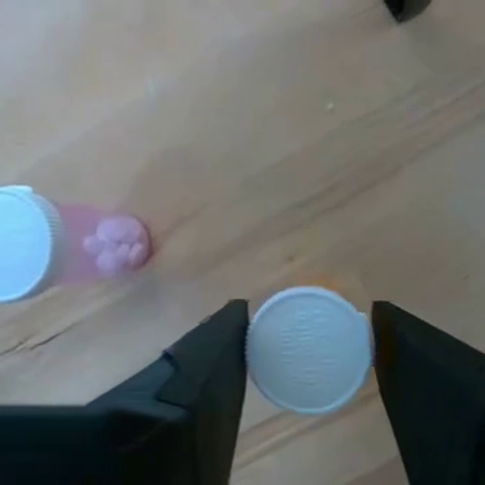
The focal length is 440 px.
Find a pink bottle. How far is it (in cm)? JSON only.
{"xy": [34, 243], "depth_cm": 9.9}
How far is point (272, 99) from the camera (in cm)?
15.4
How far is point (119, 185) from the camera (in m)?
0.16
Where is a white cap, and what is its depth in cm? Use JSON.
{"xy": [7, 224], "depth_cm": 9.9}
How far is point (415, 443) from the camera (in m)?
0.08
